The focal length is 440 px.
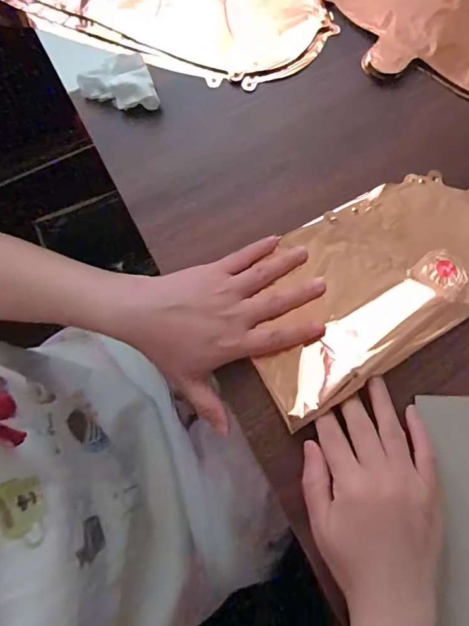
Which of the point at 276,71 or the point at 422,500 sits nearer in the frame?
the point at 422,500

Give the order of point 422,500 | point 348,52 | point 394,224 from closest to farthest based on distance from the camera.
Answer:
point 422,500
point 394,224
point 348,52

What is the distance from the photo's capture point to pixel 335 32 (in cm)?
40.9

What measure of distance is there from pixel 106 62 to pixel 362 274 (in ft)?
1.047

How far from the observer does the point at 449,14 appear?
0.397 metres

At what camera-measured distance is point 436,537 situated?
0.298 m

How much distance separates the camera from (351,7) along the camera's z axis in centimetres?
40.7

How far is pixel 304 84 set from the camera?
408 millimetres

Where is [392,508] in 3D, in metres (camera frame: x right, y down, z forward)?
(0.103, 0.118, 0.302)

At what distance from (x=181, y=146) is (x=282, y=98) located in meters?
0.113

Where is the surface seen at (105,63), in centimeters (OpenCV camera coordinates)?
(-12.6, -24.6, 40.5)

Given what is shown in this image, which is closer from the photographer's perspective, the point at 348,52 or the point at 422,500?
the point at 422,500

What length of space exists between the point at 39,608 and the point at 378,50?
49.2cm

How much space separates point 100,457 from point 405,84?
44.6 centimetres

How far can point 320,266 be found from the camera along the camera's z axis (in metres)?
0.368

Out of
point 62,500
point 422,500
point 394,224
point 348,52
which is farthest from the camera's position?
point 348,52

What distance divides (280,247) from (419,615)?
0.829 feet

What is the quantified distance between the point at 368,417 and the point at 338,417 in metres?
0.022

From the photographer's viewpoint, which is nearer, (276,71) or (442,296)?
(442,296)

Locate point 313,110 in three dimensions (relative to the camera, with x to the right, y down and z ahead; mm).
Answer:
(80, -205, 407)

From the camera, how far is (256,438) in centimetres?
35.9

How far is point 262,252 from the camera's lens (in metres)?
0.369

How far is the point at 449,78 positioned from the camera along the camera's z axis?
1.266 ft
